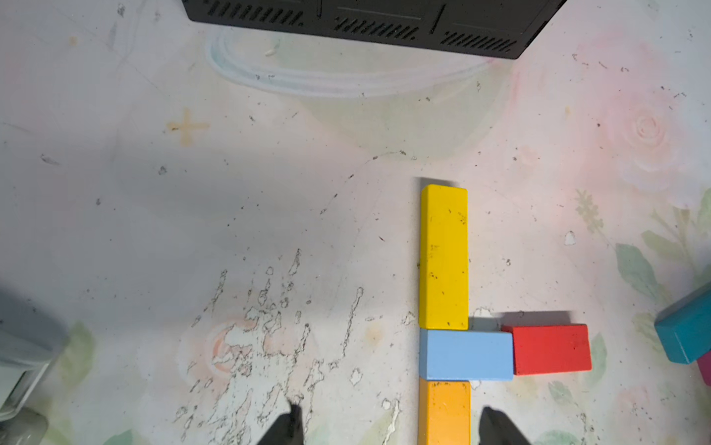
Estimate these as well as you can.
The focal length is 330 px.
depth of the spot at column 82, row 118 (meters):
0.218
depth of the spot at column 585, row 239 (meters):
0.247
depth of the spot at column 415, row 424 (meters):
0.209
depth of the spot at column 74, row 316 (meters):
0.199
depth of the spot at column 630, row 434 (meters):
0.223
depth of the spot at column 647, row 194 (meters):
0.263
line length the spot at column 74, row 316 to the spot at column 308, row 378 (meters):
0.130
camera range to the spot at column 308, row 378 (meters):
0.207
